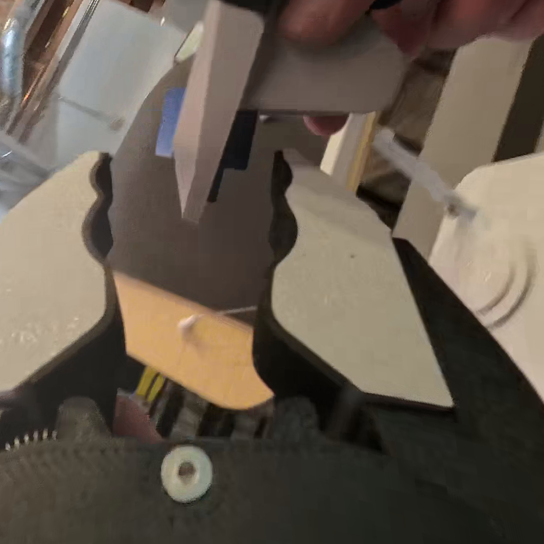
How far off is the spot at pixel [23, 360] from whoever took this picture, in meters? The depth is 0.06 meters.
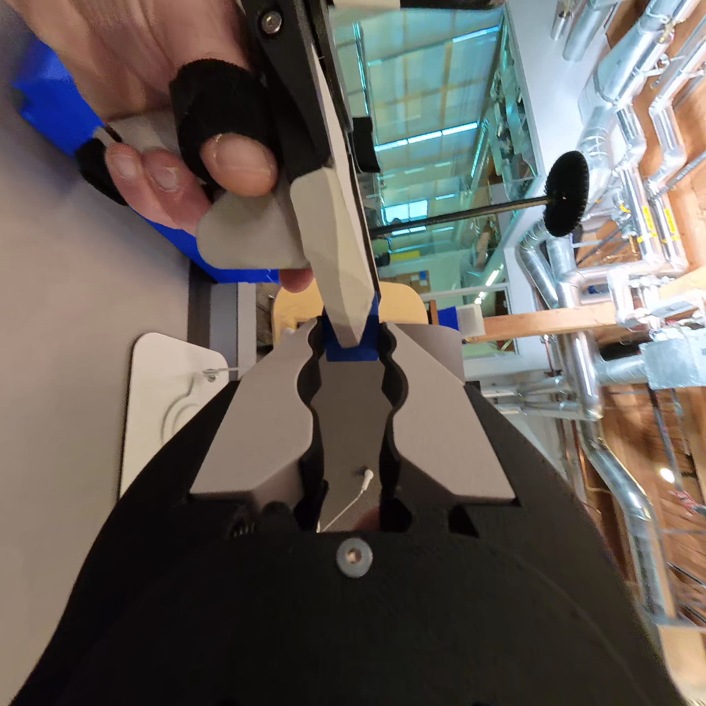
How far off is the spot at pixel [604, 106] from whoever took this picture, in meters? The depth is 2.45 meters.
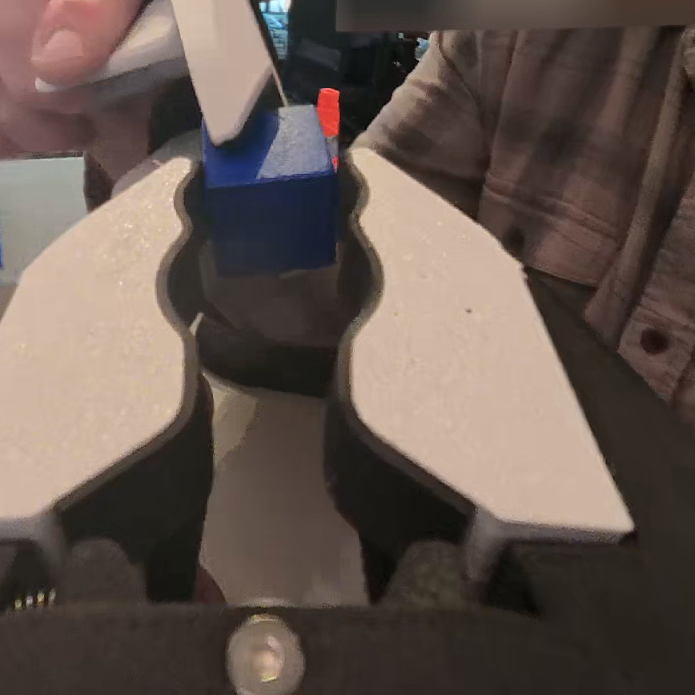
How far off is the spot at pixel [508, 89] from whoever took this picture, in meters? The depth is 0.37 meters.
